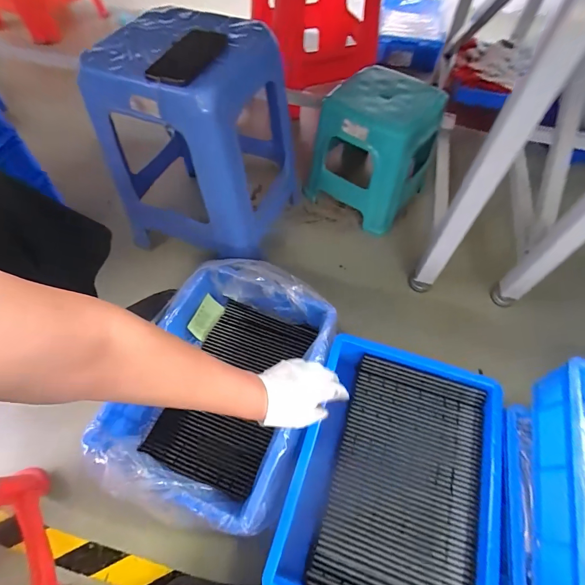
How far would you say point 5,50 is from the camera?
124.0 centimetres

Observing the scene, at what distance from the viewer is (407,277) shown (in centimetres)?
82.9

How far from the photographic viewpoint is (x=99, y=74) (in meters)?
0.565

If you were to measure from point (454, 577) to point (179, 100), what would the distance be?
2.727ft

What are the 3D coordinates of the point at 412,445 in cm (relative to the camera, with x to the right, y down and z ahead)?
(20.9, 26.7, 58.9)

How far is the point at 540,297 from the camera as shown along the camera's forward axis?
2.471ft

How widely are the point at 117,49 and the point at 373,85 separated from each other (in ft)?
1.719

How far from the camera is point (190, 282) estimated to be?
2.337 feet

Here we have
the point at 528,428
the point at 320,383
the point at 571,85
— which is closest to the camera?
the point at 320,383

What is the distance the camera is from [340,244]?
0.911 m

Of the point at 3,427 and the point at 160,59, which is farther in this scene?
the point at 3,427

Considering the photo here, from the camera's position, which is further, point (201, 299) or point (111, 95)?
point (201, 299)

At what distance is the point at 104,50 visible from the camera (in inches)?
23.28

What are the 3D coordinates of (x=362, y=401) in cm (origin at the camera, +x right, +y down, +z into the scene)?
(12.9, 20.1, 62.2)

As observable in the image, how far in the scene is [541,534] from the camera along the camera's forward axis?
1.548ft

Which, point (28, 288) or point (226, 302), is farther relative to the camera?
point (226, 302)

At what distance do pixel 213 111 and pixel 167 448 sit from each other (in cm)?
59.3

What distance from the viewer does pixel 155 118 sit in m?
0.570

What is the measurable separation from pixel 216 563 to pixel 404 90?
0.992m

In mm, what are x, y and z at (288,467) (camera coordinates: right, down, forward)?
(-7, 281, 542)

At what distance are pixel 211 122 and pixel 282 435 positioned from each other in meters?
0.526

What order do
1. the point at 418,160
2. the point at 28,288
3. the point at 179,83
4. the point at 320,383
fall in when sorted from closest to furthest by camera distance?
the point at 28,288, the point at 320,383, the point at 179,83, the point at 418,160

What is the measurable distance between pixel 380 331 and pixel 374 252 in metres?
0.205
